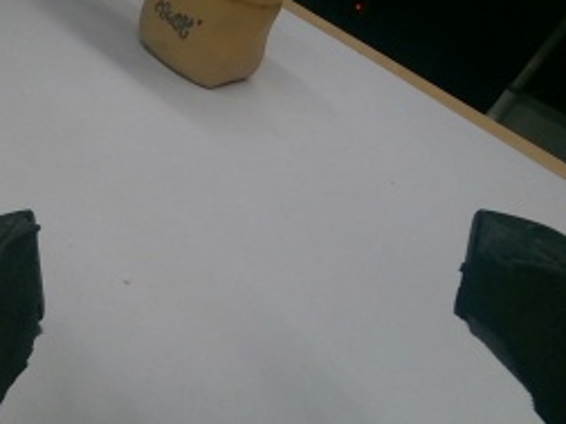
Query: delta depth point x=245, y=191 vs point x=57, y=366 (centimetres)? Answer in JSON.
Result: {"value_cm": 10.1}
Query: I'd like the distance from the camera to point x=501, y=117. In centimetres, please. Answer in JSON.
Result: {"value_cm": 166.1}
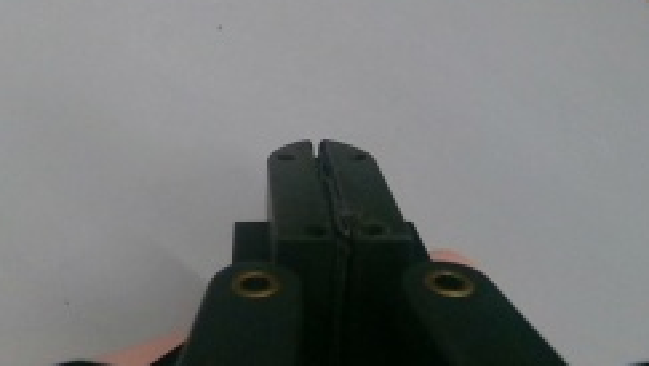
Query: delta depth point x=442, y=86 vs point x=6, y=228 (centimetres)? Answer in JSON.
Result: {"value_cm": 7.0}
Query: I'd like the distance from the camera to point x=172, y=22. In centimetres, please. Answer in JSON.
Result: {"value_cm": 16.1}
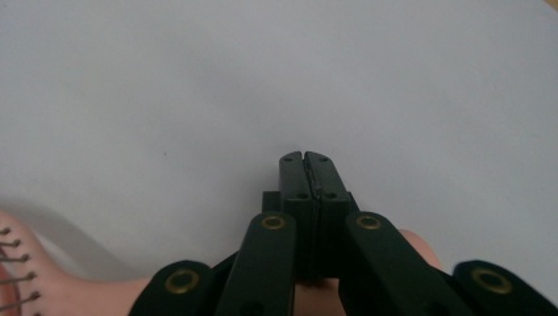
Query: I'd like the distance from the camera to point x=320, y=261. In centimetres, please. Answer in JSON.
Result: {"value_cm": 7.8}
